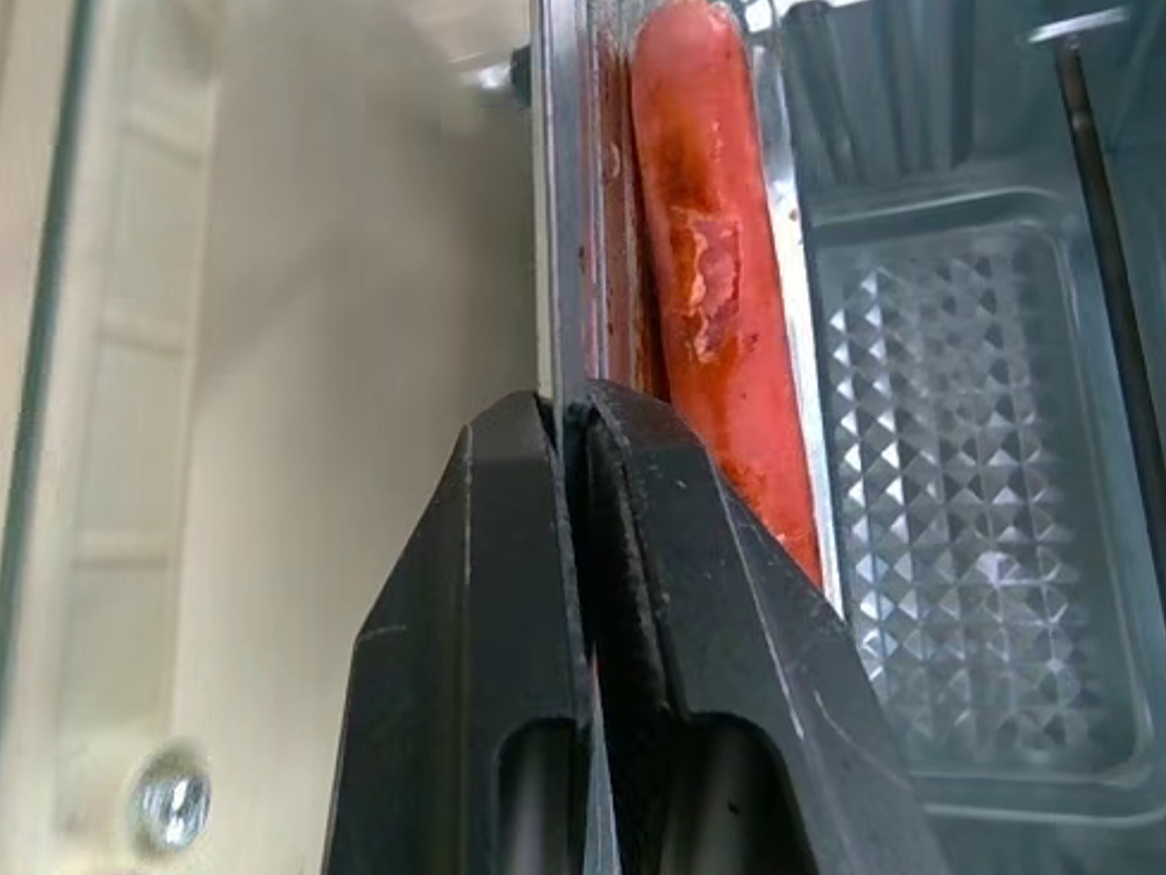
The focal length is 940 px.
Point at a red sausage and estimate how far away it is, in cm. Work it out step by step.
Pixel: (695, 108)
Edge pixels: (660, 302), (778, 284)
Apparent span = sqrt((778 - 660)**2 + (302 - 284)**2) = 119 px
Physical span ~ 1.6 cm
Distance = focal length * physical span / apparent span = 940 * 1.6 / 119 = 12.6 cm
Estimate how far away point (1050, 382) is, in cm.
32.5
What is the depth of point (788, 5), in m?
0.253
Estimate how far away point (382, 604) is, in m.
0.067
